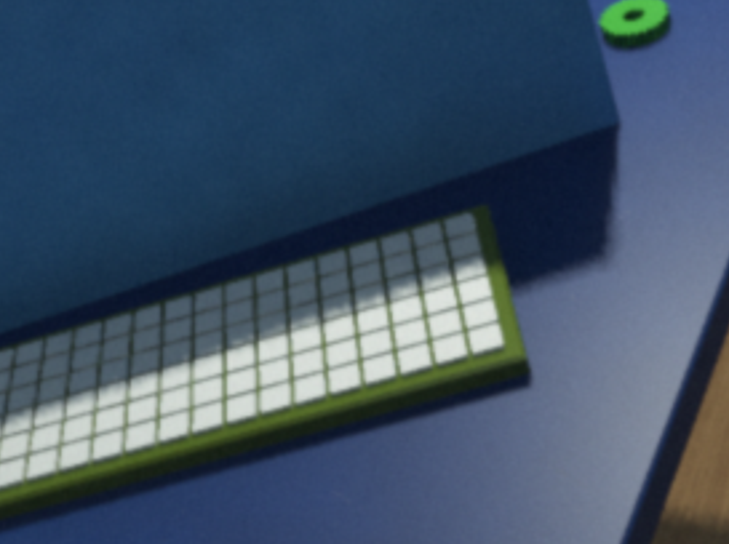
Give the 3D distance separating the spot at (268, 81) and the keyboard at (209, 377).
Approx. 172 millimetres

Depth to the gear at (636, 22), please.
Approx. 926 millimetres

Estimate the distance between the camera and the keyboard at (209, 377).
Approx. 790 millimetres

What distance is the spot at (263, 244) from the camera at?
Approx. 892 millimetres

